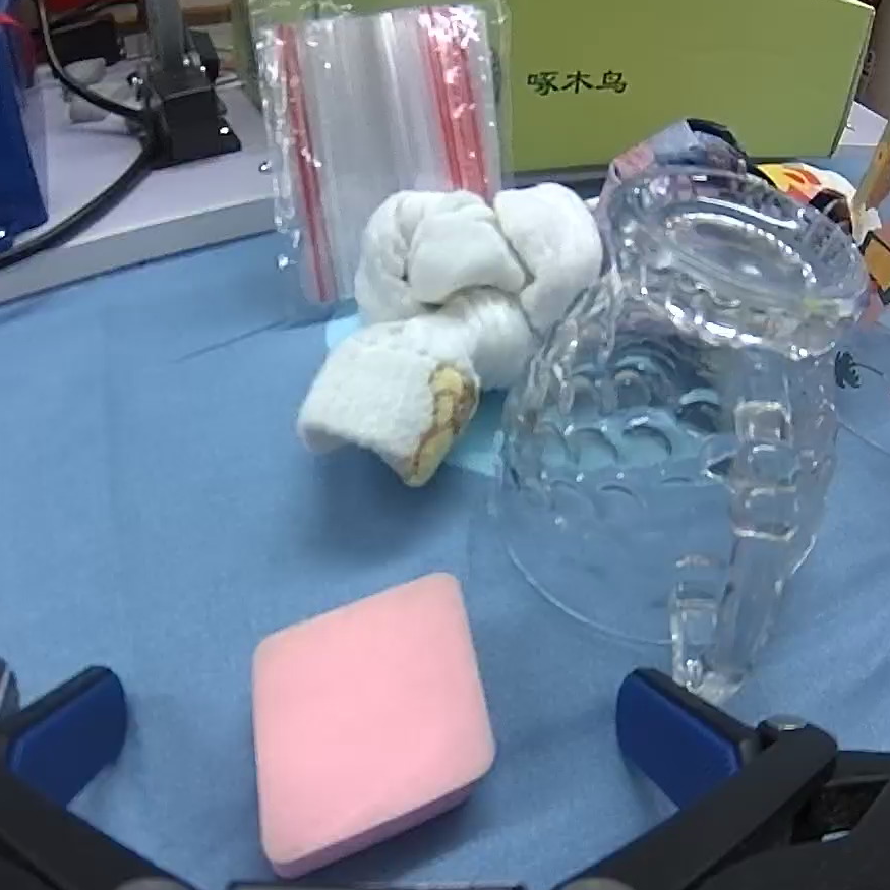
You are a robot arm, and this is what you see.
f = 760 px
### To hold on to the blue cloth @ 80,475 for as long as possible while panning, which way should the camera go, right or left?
Left.

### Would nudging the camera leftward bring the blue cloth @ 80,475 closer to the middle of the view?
Yes.

